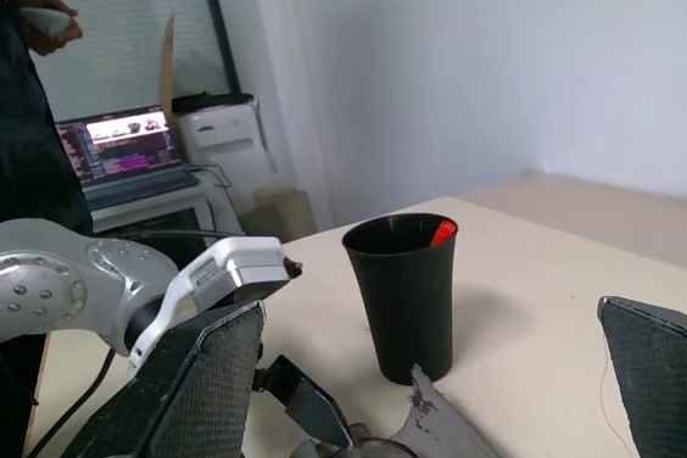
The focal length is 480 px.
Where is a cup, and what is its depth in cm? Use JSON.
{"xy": [407, 296], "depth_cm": 32.3}
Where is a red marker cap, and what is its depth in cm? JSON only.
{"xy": [442, 229], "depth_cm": 33.1}
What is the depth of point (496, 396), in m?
0.338
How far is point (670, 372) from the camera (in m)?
0.076
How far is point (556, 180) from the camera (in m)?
0.788
